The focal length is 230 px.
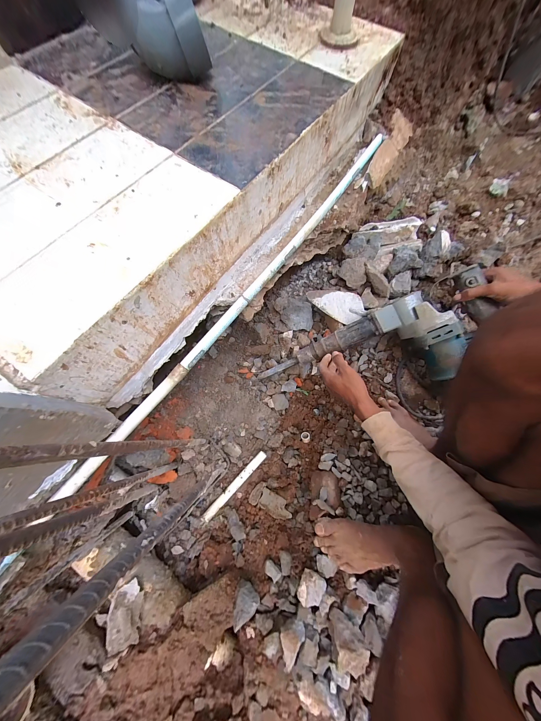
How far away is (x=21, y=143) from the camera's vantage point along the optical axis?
15.79 inches

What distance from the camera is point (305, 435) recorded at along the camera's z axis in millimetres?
615

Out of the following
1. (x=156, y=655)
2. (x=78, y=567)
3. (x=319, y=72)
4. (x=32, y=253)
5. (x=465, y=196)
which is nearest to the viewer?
(x=32, y=253)

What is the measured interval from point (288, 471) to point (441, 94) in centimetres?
118.0

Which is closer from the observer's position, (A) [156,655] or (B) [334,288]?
(A) [156,655]

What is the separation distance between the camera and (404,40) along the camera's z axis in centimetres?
60.0

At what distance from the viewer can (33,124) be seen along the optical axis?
419mm

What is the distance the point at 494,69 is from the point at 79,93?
130.0 cm

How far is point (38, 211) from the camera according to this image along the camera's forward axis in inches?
13.85

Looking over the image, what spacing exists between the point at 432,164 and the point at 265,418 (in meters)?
1.02

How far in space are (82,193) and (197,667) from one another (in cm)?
83.1

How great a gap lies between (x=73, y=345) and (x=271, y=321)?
19.09 inches

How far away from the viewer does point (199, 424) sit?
62.9cm

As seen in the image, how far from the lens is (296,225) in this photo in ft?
1.86

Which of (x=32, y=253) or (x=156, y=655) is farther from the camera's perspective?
(x=156, y=655)

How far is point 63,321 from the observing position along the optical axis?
0.29m

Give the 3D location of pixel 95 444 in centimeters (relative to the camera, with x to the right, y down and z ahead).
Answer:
(-14.7, 7.1, 19.2)

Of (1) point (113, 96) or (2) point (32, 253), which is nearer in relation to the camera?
(2) point (32, 253)

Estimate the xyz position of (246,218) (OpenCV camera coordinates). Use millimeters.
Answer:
(-44, -267, 430)

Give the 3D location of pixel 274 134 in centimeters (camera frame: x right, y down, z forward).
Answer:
(0.8, -42.6, 43.1)

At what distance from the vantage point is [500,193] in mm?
747

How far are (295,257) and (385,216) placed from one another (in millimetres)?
438

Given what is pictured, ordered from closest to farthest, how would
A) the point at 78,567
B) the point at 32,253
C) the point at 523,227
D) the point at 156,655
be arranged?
the point at 32,253
the point at 156,655
the point at 78,567
the point at 523,227
